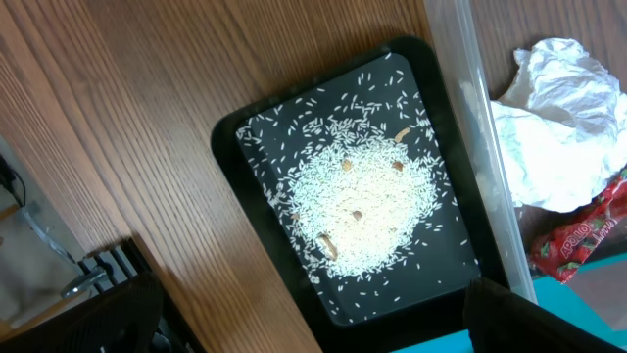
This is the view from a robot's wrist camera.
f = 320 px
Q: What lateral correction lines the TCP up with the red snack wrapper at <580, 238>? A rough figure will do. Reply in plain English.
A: To line the gripper up with the red snack wrapper at <580, 238>, it needs to move 23 centimetres to the right.
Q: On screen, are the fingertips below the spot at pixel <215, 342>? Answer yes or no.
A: No.
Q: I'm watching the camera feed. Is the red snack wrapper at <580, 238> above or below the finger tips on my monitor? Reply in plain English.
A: The red snack wrapper at <580, 238> appears above the finger tips in the picture.
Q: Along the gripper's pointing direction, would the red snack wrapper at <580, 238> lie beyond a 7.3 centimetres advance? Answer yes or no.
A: Yes
